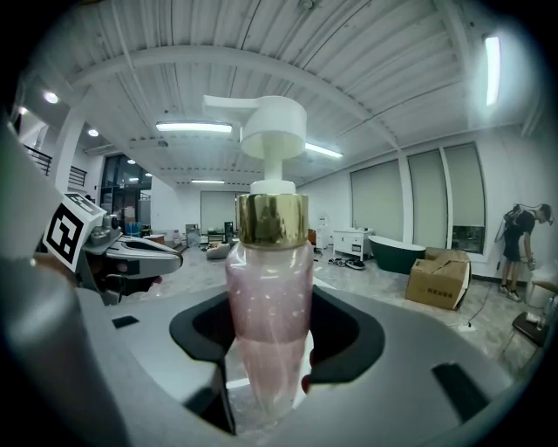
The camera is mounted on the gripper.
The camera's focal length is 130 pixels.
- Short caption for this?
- Pump bottle in a robot gripper
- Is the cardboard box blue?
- No, the cardboard box is brown.
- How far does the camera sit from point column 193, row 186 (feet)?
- Roughly 18.3 feet from the viewpoint.
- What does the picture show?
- A clear pinkish bottle with a white pump and gold collar is held between black gripper pads in a bright white room.
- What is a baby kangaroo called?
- A joey
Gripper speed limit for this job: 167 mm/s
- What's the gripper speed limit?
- The gripper speed limit is 167 mm/s.
